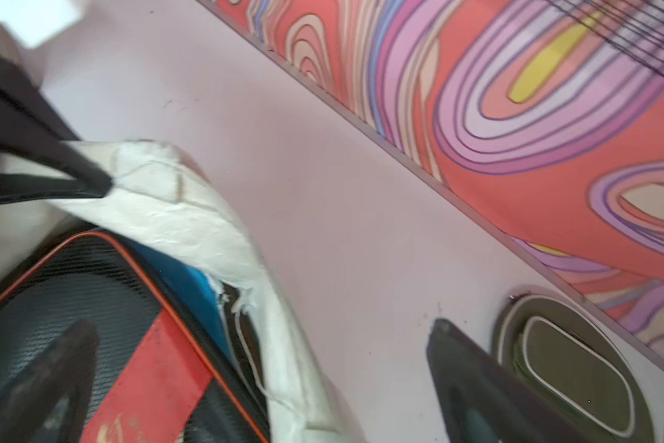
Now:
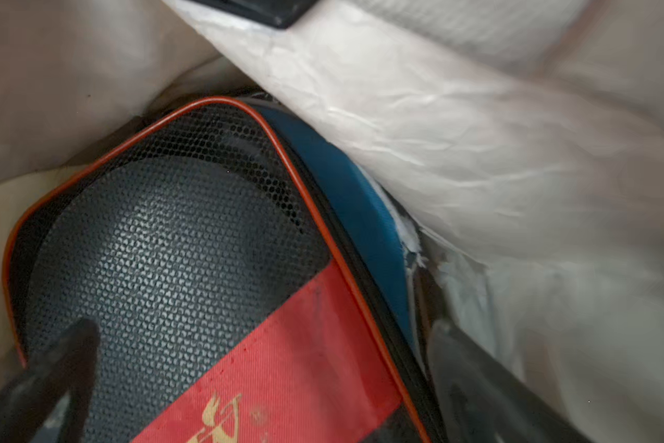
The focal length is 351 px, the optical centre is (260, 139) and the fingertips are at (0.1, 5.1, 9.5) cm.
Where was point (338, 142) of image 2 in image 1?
[142, 242]
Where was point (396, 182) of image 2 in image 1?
[175, 254]
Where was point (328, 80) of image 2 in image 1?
[125, 215]
